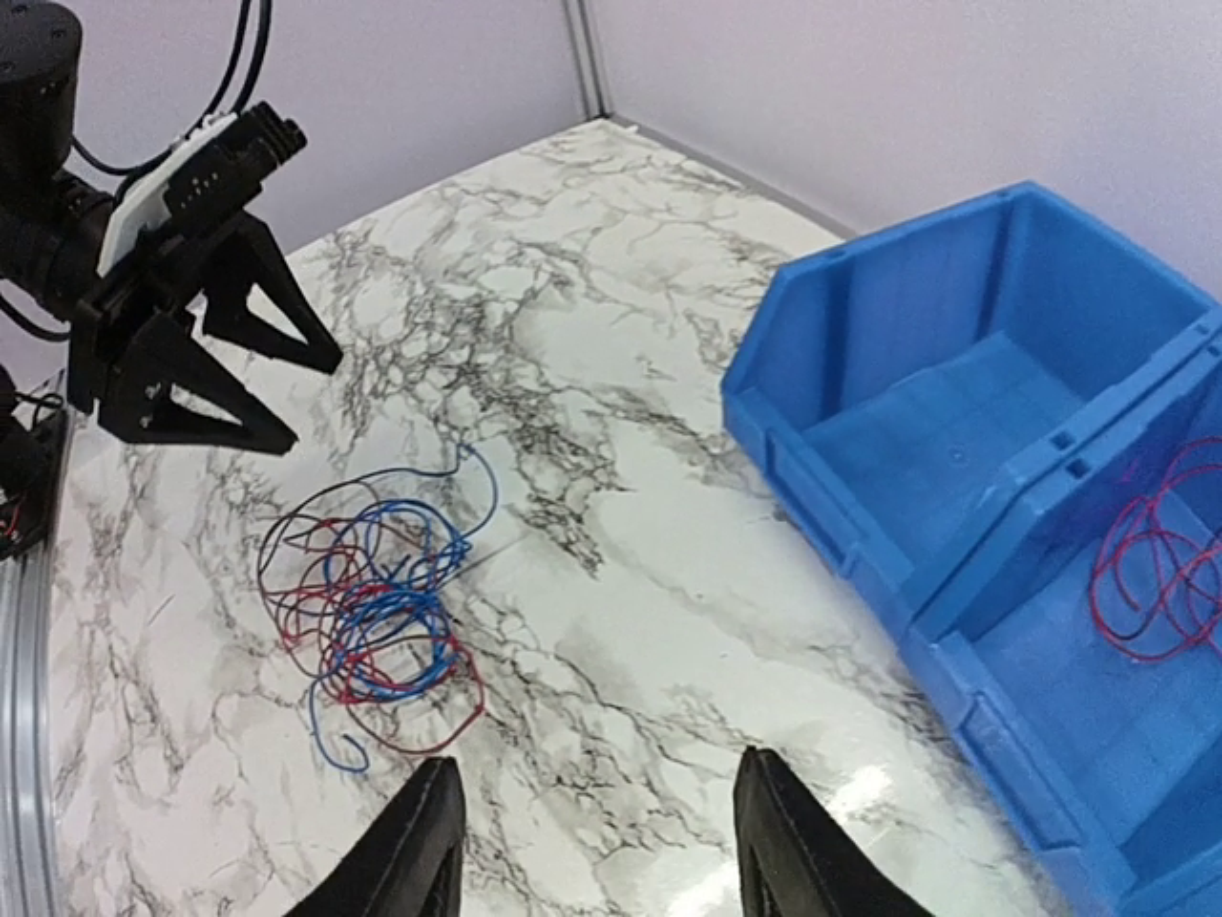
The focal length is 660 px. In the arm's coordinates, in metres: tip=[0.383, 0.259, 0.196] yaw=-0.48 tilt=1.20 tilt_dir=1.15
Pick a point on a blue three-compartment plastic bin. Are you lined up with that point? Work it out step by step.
Blue three-compartment plastic bin: at (957, 386)
Where the gripper would land if lowered straight down: (666, 883)
Gap right in the image ~ 0.202 m
Gap up in the image ~ 0.249 m
Image right, in the arm's axes = (cos(yaw), sin(yaw)) = (cos(-0.48), sin(-0.48)) = (0.887, -0.462)
Image up, in the arm's axes = (-sin(yaw), cos(yaw)) = (0.462, 0.887)
Move = gap right * image right + gap up * image up = 0.202 * (0.887, -0.462) + 0.249 * (0.462, 0.887) = (0.294, 0.128) m
New position = tip + move = (0.383, 0.259) + (0.294, 0.128) = (0.677, 0.387) m
Distance to move = sqrt(0.294**2 + 0.128**2) = 0.321 m
Lined up (within 0.02 m)? 0.321 >= 0.02, so no
